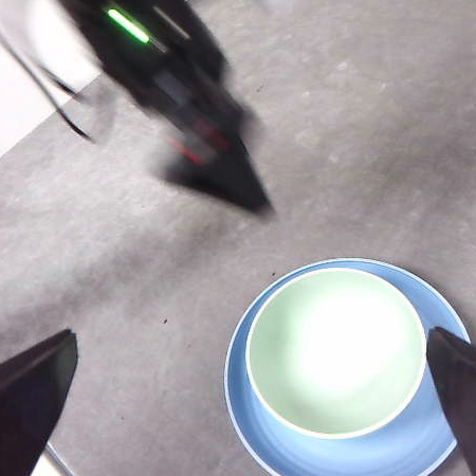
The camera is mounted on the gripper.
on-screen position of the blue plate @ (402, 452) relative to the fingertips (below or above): below
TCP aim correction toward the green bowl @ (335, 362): right 7.1 cm; down 18.2 cm
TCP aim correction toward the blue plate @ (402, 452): right 11.0 cm; down 20.9 cm
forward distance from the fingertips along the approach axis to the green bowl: 23.5 cm
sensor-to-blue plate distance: 35.3 cm
